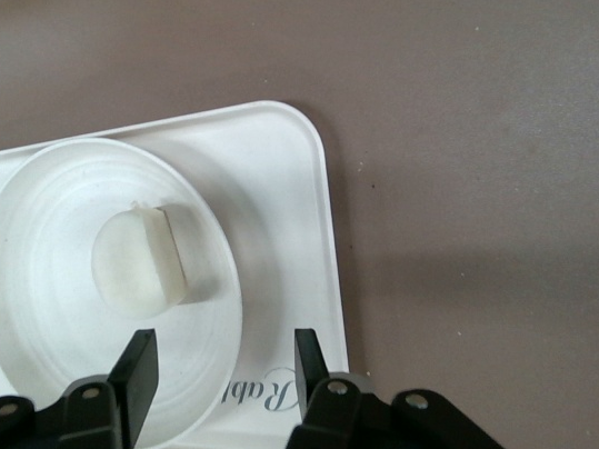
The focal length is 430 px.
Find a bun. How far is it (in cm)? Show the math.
Position in the image: (139, 258)
Endpoints: (119, 213), (152, 316)
Size in pixels = √((152 − 119)² + (316 − 213)²) = 108 px
True size ≈ 6.1 cm
Distance from the camera = focal length × true size ÷ size in pixels = 430 × 6.1 ÷ 108 = 24.3 cm
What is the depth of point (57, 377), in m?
0.312
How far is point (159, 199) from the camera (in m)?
0.274
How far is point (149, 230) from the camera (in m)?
0.249
